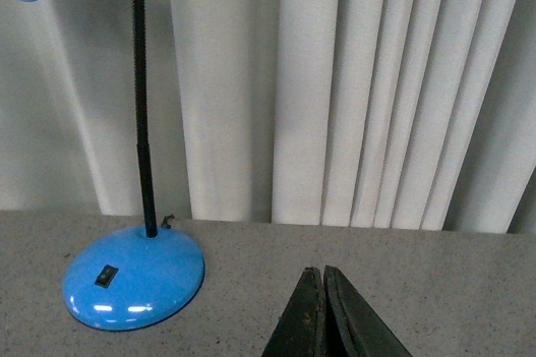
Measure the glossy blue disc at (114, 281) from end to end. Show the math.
Real size ≈ 13.6 cm
Edges: (63, 295), (202, 260)
Apparent size = √((202 - 63)² + (295 - 260)²) = 143 px
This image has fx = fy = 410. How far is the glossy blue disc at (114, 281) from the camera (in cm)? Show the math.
Distance = focal length × real size / apparent size = 410 × 13.6 / 143 = 39.0 cm
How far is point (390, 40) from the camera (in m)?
0.360
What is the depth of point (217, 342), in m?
0.358
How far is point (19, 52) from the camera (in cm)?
44.6
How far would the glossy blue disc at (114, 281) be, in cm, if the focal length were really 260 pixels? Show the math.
Distance = focal length × real size / apparent size = 260 × 13.6 / 143 = 24.7 cm
